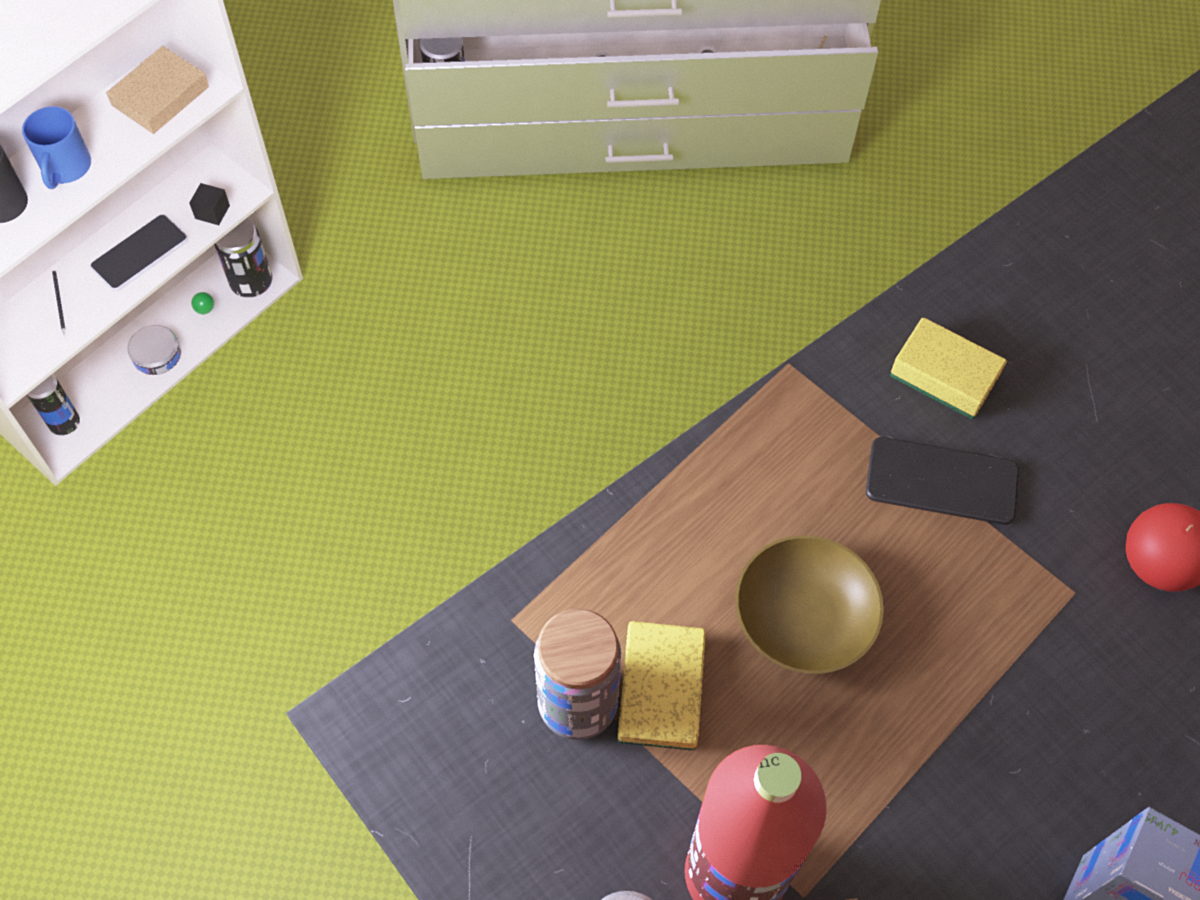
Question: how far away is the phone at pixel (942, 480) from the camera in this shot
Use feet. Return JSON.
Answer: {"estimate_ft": 4.8}

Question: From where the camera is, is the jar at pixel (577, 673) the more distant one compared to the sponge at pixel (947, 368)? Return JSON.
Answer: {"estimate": false}

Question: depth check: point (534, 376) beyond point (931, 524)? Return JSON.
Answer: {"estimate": true}

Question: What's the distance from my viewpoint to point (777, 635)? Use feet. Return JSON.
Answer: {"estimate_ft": 4.5}

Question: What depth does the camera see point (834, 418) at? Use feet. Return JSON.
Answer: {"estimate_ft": 4.9}

